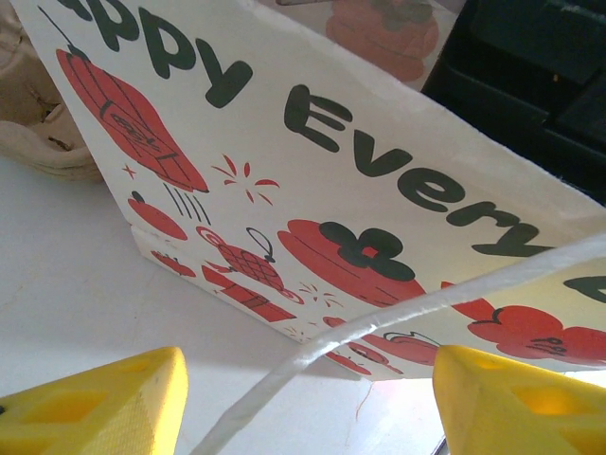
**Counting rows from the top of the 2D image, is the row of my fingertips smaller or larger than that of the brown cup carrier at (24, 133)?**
Larger

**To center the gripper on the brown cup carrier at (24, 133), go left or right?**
Left

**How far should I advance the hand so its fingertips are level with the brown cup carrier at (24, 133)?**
17.5 centimeters

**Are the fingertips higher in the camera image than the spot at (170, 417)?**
Yes

